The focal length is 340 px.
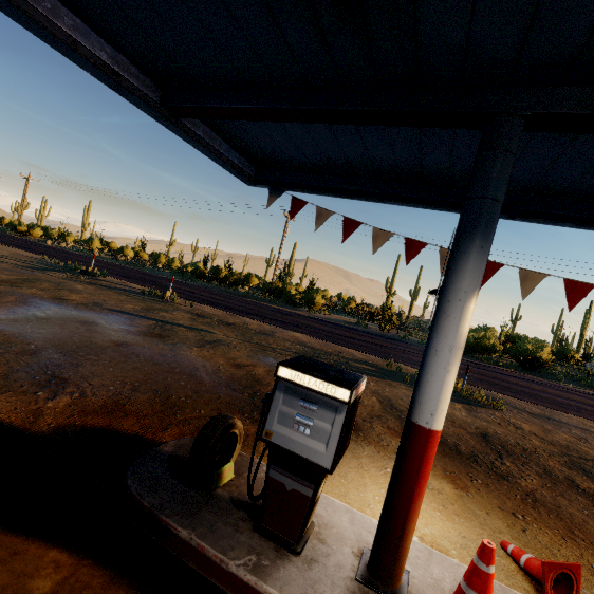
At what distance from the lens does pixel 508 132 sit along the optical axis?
265cm

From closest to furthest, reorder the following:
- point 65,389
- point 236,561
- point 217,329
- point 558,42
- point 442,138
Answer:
point 558,42 < point 236,561 < point 442,138 < point 65,389 < point 217,329

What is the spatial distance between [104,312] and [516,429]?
469 inches

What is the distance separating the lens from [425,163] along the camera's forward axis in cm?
436

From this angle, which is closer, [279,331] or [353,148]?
[353,148]

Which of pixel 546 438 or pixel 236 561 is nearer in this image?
pixel 236 561

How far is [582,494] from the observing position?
5.99 metres

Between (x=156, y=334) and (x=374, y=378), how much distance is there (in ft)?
21.0

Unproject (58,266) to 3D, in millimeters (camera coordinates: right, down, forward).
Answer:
(-13561, -1698, 18489)

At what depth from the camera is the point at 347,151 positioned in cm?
453

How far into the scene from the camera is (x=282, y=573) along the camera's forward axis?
271cm

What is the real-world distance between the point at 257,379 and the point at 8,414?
4.48 m

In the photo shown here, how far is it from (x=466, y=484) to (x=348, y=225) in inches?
170

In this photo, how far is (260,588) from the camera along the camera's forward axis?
100 inches

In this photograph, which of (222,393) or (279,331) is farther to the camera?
(279,331)

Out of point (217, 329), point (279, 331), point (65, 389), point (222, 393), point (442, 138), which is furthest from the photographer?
point (279, 331)

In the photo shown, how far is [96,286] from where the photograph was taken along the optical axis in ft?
48.0

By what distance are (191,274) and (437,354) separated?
3178 centimetres

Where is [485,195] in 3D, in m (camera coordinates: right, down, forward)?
(1.45, -0.79, 2.68)

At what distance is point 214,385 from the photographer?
6732 mm

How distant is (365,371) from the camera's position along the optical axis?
1063 cm

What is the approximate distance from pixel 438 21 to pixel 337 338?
13.9m

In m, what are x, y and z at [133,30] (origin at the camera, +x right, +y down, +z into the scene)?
(-1.47, -2.40, 2.92)
